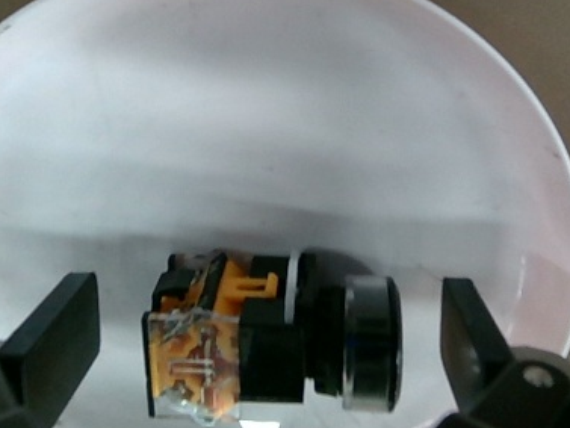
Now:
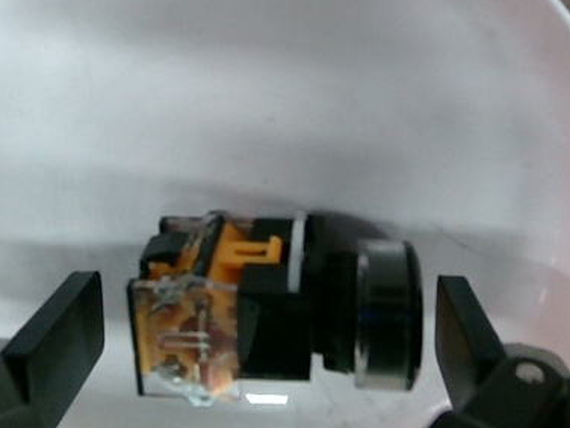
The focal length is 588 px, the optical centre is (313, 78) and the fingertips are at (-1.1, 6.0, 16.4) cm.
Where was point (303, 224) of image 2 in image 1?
[297, 262]
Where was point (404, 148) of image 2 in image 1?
[387, 195]
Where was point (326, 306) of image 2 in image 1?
[317, 336]
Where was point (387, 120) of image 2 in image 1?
[372, 169]
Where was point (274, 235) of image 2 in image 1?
[271, 271]
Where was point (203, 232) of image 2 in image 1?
[208, 268]
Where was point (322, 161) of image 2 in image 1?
[314, 204]
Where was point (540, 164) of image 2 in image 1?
[506, 207]
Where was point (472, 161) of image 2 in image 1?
[446, 204]
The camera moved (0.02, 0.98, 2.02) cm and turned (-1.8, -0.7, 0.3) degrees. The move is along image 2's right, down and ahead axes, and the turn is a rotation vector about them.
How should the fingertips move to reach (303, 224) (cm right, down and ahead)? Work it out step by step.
In image 1: (297, 262)
Lens distortion: small
With the camera's turn undone = (297, 262) rotated by (1.8, 0.7, -0.3) degrees = (305, 242)
Parallax in y = 242 − 224 = 18 px
Pixels from centre = 242 − 78 = 164 px
Depth = (focal length × move down − pixels from centre × move ahead) / parallax = (588 × 0.98 − 164 × 2.02) / 18 = (576.24 − 331.28) / 18 = 244.96 / 18 = 13.6 cm
Right of the camera = (x − centre x) × depth / focal length = (303 − 313) × 13.6 / 588 = -0.2 cm
Down from the camera = (y − centre y) × depth / focal length = (224 − 78) × 13.6 / 588 = 3.4 cm
From the fingertips = (right, down, depth) − fingertips = (-0.2, 3.4, 13.6) − (-1.1, 6.0, 16.4) = (0.9, -2.6, -2.8) cm
Between the fingers? no
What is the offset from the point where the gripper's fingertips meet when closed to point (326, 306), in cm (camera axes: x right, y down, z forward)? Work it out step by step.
In image 1: (317, 336)
Lens distortion: small
With the camera's turn undone = (317, 336) rotated by (1.8, 0.7, -0.3) degrees = (325, 314)
Parallax in y = 314 − 306 = 8 px, too small to triangulate
Estimated depth ≈ 13.0 cm
Right of the camera = (x − centre x) × depth / focal length = (326 − 313) × 13.0 / 588 = 0.3 cm
Down from the camera = (y − centre y) × depth / focal length = (306 − 78) × 13.0 / 588 = 5.0 cm
From the fingertips = (right, down, depth) − fingertips = (0.3, 5.0, 13.0) − (-1.1, 6.0, 16.4) = (1.4, -1.0, -3.4) cm
Between the fingers? maybe
